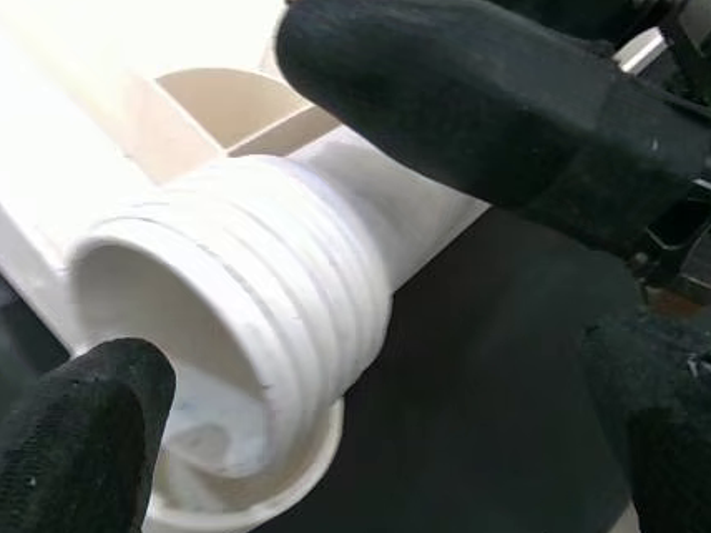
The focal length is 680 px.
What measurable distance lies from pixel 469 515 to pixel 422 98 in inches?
5.59

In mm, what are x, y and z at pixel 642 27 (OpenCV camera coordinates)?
(69, -58, 166)

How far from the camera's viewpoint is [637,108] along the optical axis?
0.093 m

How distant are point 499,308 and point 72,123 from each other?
5.90 inches

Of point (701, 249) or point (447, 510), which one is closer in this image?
point (701, 249)

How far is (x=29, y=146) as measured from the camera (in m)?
0.172

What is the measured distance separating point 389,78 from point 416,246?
5.2cm

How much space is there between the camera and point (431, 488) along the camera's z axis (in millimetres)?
196

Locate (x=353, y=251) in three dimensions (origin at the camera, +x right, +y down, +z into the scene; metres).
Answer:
(0.000, -0.002, 0.119)

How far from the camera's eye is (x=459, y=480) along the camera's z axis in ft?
0.661

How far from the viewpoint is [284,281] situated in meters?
0.108

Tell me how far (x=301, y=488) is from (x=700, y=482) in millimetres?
94

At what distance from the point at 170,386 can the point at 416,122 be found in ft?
0.170

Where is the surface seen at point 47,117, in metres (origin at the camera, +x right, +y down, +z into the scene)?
(-0.082, -0.040, 0.179)

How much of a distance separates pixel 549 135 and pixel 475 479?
139mm

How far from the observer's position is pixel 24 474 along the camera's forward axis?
0.210 ft

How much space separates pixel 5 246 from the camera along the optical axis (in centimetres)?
17.0

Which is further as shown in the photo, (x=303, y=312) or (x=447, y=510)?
(x=447, y=510)

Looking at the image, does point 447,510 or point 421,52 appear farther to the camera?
point 447,510

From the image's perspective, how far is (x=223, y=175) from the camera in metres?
0.120

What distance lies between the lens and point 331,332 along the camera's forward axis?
11.3cm
